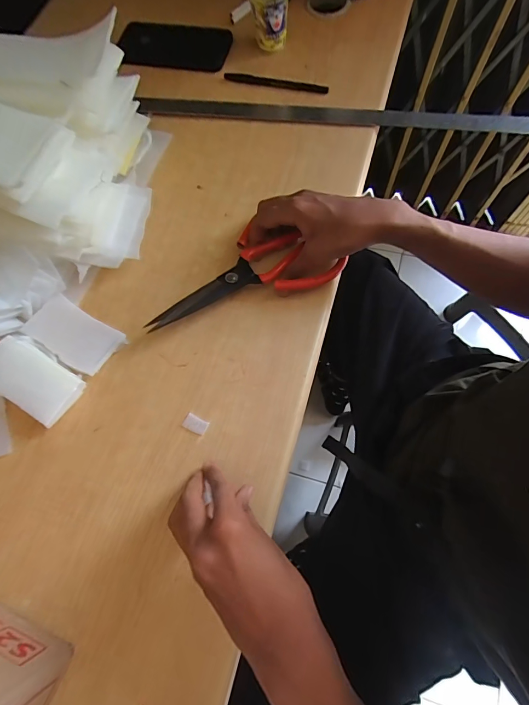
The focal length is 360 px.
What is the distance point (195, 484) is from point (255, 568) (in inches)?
3.51

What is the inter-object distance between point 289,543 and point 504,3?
1.316 metres

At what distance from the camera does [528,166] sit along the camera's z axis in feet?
3.358

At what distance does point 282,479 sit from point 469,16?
1.017 metres

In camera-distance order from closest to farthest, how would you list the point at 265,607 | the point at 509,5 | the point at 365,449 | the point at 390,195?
1. the point at 265,607
2. the point at 365,449
3. the point at 509,5
4. the point at 390,195

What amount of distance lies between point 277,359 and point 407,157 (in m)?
1.035

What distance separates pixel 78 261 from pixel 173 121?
244mm

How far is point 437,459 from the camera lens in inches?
16.13

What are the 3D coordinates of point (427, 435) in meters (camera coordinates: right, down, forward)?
(0.196, 0.100, 0.436)

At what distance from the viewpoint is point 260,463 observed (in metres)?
0.336

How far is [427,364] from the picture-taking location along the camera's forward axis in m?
0.517

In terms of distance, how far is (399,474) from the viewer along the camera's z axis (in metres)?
0.456

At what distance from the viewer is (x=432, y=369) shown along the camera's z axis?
517mm

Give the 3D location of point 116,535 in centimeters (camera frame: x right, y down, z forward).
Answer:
(-13.2, 16.3, 32.5)

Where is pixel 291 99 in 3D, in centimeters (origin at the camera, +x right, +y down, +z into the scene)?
(3.6, -33.6, 48.4)

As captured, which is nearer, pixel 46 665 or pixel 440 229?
pixel 46 665

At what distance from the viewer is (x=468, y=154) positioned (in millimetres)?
1041

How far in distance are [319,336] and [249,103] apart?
0.346m

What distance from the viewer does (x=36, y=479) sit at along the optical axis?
346 millimetres

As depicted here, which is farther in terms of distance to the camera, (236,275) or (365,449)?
(365,449)

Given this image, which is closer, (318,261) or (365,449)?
(318,261)

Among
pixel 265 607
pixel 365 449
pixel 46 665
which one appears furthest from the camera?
pixel 365 449

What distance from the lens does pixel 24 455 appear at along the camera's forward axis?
35.2 centimetres
